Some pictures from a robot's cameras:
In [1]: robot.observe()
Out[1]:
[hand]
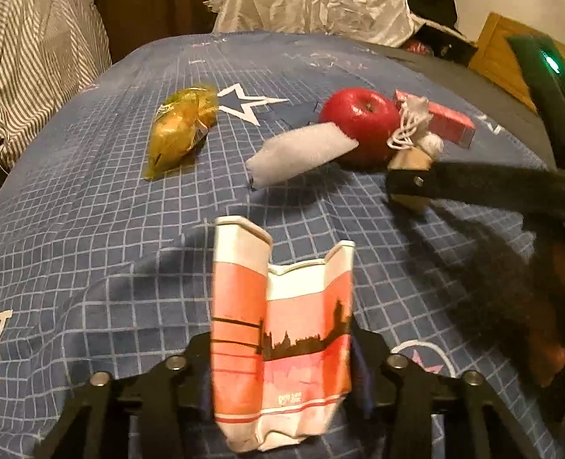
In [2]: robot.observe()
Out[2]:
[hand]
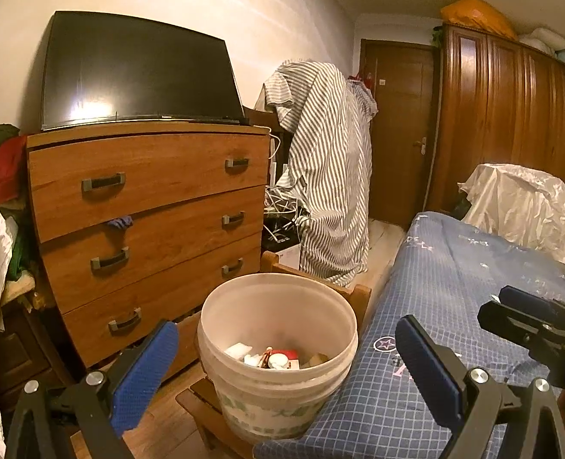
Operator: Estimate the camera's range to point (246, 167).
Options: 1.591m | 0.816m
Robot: 0.816m
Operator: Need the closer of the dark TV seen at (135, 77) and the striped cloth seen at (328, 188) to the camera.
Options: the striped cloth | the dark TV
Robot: the dark TV
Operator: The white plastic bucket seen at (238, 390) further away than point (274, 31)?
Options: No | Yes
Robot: No
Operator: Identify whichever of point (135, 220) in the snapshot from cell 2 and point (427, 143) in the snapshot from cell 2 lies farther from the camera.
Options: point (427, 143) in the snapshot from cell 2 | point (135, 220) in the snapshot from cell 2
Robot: point (427, 143) in the snapshot from cell 2
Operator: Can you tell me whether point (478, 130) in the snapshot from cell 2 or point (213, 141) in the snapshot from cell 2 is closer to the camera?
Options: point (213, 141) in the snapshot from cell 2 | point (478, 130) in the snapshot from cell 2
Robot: point (213, 141) in the snapshot from cell 2
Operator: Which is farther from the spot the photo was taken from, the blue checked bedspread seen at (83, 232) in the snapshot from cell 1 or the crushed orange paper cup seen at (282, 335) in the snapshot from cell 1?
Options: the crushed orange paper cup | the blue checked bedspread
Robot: the blue checked bedspread
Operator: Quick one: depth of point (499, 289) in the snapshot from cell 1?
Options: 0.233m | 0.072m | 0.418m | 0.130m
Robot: 0.130m
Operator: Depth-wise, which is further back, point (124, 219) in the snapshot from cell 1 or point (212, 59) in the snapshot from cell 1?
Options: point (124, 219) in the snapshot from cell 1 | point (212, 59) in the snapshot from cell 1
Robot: point (212, 59) in the snapshot from cell 1
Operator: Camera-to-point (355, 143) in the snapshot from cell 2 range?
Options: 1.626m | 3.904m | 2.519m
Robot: 1.626m
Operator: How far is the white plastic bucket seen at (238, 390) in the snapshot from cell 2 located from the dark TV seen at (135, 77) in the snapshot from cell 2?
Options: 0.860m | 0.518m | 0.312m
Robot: 0.860m
